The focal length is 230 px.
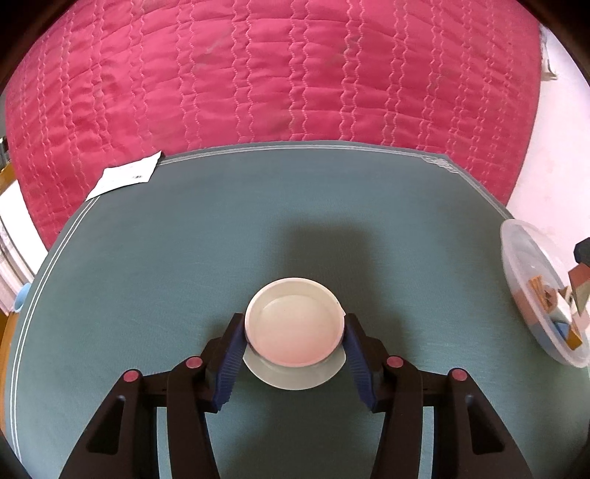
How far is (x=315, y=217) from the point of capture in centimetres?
22.6

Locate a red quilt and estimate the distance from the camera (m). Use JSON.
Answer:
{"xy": [280, 74], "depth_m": 0.304}

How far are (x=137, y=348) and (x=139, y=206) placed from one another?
0.670ft

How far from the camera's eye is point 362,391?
0.077 metres

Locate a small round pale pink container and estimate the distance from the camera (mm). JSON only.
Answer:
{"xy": [295, 332], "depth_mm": 114}

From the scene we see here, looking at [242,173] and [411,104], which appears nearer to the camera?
[242,173]

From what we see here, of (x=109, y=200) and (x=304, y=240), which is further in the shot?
(x=109, y=200)

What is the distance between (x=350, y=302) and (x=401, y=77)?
18.28 inches

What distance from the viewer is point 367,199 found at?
0.258m

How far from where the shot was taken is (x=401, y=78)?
0.317 m

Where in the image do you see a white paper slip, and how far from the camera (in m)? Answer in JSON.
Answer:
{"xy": [125, 179], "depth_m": 0.292}

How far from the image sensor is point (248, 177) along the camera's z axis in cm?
28.5

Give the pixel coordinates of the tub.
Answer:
[516,265]

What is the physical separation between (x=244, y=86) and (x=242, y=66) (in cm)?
4.1

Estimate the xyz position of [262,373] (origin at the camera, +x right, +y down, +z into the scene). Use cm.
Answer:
(-1.8, 6.1, 11.0)

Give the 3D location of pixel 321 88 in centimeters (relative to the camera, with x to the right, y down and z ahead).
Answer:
(4.5, -31.6, 33.2)

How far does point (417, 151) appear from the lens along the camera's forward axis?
420mm

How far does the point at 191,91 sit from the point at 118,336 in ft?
1.300

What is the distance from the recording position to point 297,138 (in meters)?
0.394

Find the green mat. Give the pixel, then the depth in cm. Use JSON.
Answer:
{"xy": [166, 265], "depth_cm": 17.8}

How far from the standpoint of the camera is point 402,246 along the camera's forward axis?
0.203m

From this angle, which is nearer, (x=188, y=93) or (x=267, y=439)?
(x=267, y=439)
